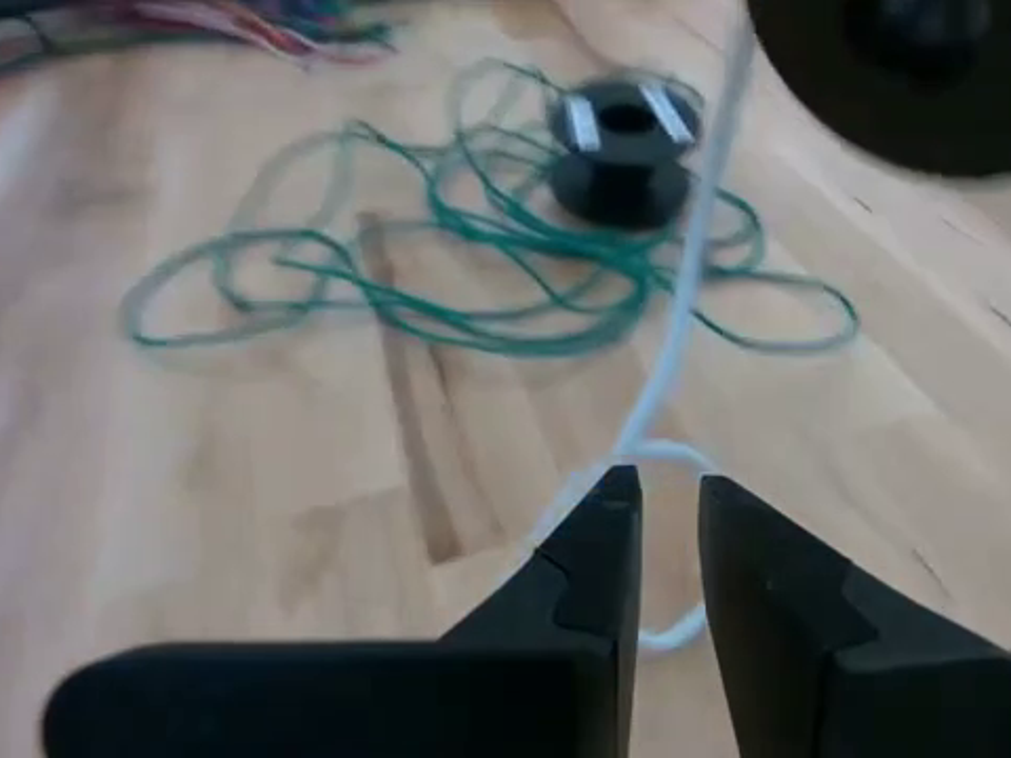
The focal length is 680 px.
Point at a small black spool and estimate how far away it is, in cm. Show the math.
Location: (620, 123)
Opposite edges: (567, 153), (685, 153)
Apparent size = 685 − 567 = 118 px
Physical size ≈ 4.9 cm
Depth = focal length × physical size ÷ apparent size = 680 × 4.9 ÷ 118 = 28.2 cm
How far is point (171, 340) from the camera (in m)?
0.26
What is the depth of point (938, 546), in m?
0.20
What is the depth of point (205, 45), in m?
0.47
